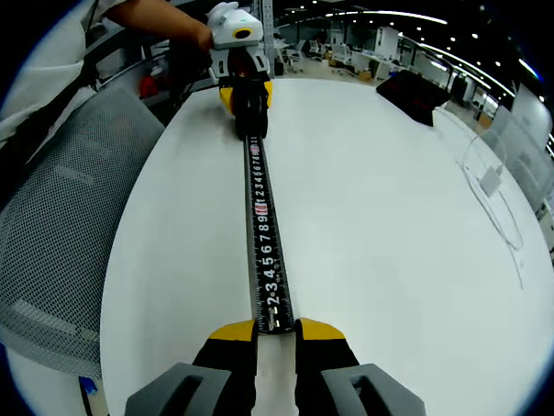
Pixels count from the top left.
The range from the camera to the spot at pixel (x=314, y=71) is 288.0 cm.
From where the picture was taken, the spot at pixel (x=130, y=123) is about 25.4 cm away.
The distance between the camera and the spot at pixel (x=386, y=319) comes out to 11.3 cm.
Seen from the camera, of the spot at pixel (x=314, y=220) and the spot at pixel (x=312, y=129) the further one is the spot at pixel (x=312, y=129).
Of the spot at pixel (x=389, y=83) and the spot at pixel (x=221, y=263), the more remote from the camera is the spot at pixel (x=389, y=83).
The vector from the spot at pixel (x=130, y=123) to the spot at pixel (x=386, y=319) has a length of 44.7 cm.
